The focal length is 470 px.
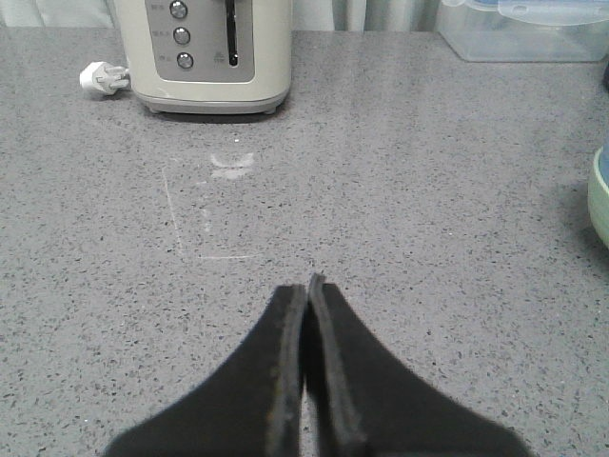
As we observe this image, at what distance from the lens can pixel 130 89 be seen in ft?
1.593

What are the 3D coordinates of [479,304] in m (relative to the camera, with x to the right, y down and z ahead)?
(0.107, 0.060, 0.289)

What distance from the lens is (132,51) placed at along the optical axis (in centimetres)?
39.9

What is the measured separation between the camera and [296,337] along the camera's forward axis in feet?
0.299

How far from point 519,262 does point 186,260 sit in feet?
0.732

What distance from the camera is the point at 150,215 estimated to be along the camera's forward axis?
1.116 ft

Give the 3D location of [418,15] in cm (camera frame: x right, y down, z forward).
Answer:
(16.1, -27.3, 67.0)

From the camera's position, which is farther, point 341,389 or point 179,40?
point 179,40

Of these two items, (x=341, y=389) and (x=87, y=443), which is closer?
(x=341, y=389)

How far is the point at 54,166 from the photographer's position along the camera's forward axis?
1.251ft

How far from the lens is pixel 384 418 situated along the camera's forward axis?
63 mm

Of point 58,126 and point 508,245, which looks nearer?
point 508,245

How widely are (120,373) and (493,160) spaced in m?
0.336

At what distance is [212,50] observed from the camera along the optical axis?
39.1cm

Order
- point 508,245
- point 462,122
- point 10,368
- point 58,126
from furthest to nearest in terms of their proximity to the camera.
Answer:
point 462,122 → point 58,126 → point 508,245 → point 10,368

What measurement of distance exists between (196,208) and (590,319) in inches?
10.59

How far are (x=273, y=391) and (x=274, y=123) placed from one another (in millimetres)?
392

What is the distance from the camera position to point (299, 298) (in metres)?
0.109

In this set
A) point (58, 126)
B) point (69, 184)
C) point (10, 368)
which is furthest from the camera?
point (58, 126)

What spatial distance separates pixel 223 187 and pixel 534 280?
0.232m

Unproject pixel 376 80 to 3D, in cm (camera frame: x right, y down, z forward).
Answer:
(8.0, -14.3, 52.9)

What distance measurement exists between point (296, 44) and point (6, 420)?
50.8cm

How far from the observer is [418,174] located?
1.285 ft
